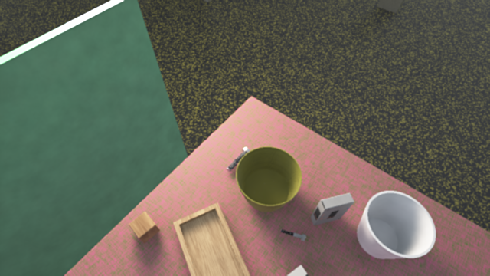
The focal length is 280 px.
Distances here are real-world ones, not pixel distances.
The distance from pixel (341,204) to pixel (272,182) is 12.8 centimeters.
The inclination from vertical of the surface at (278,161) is 12°.
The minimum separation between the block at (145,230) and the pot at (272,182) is 13.7 centimeters.
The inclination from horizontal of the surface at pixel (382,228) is 0°.
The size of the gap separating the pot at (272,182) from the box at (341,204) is 3.3 centimeters.
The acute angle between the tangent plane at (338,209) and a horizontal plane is 89°.
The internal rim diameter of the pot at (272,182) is 9.9 centimeters.
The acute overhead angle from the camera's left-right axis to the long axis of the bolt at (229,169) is 50°.
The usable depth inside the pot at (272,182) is 5.6 centimeters.
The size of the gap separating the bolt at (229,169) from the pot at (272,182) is 2.9 centimeters.
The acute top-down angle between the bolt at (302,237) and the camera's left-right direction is 17°.
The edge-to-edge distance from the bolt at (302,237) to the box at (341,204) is 2.2 centimeters.
